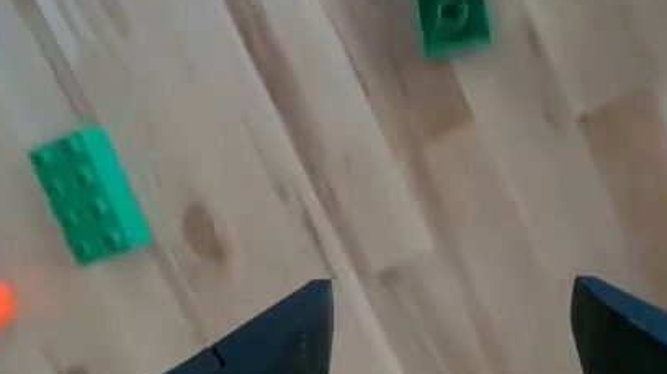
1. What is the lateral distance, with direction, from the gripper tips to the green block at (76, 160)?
173 millimetres to the left
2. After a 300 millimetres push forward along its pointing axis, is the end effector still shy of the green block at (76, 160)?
no
